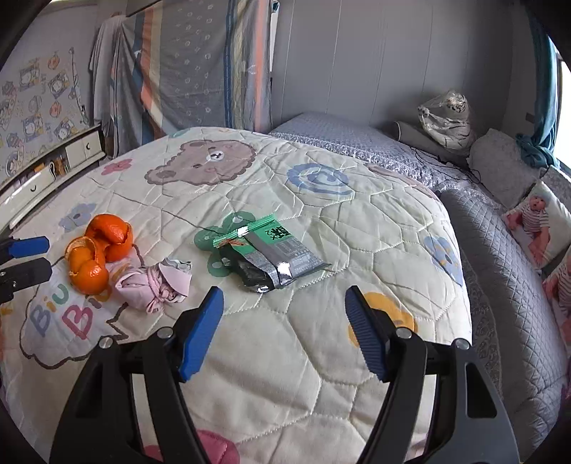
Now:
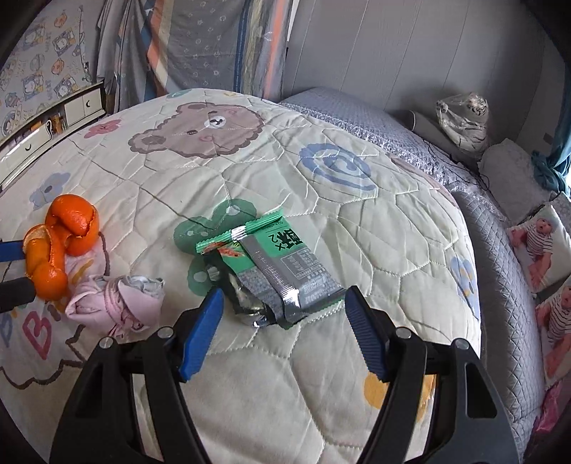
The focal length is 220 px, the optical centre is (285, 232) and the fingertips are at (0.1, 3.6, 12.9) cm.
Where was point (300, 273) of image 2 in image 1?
[289, 252]
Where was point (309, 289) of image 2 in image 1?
[297, 263]
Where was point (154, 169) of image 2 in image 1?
[171, 196]
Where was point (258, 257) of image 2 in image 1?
[258, 244]
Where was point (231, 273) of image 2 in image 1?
[239, 259]
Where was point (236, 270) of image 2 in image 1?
[243, 253]
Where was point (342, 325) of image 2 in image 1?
[326, 288]
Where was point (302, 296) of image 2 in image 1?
[292, 268]
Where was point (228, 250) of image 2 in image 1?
[236, 242]
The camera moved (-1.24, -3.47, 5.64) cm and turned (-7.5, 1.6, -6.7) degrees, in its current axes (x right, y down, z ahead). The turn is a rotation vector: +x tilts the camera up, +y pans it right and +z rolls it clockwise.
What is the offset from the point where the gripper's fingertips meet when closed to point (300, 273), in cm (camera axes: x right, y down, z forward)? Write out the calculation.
Same point in image 1: (289, 252)
Lens distortion: small
With the camera's turn undone = (289, 252) rotated by (7.5, -1.6, 6.7) degrees = (282, 223)
Disparity in y = 223 - 273 = -50 px
Pixels from centre = 223 - 232 = -9 px
Depth = (focal length * move down - pixels from centre * move ahead) / disparity = (220 * (-3.47) - (-9) * 5.64) / (-50) = (-763.4 - (-50.76)) / (-50) = -712.64 / (-50) = 14.3 cm
Right of the camera = (x - centre x) * depth / focal length = (300 - 285) * 14.3 / 220 = 1.0 cm
Down from the camera = (y - centre y) * depth / focal length = (273 - 232) * 14.3 / 220 = 2.7 cm
From the fingertips = (right, down, depth) - fingertips = (1.0, 2.7, 14.3) - (0.1, 3.6, 12.9) = (0.9, -0.9, 1.4) cm
Between the fingers? maybe
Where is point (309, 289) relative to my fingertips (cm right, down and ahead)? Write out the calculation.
Same point in image 1: (297, 263)
Lens distortion: small
With the camera's turn undone = (297, 263) rotated by (7.5, -1.6, 6.7) degrees = (289, 235)
Disparity in y = 235 - 289 = -54 px
Pixels from centre = 235 - 232 = 3 px
Depth = (focal length * move down - pixels from centre * move ahead) / disparity = (220 * (-3.47) - 3 * 5.64) / (-54) = (-763.4 - 16.92) / (-54) = -780.32 / (-54) = 14.5 cm
Right of the camera = (x - centre x) * depth / focal length = (309 - 285) * 14.5 / 220 = 1.6 cm
Down from the camera = (y - centre y) * depth / focal length = (289 - 232) * 14.5 / 220 = 3.8 cm
From the fingertips = (right, down, depth) - fingertips = (1.6, 3.8, 14.5) - (0.1, 3.6, 12.9) = (1.5, 0.2, 1.6) cm
Between the fingers? maybe
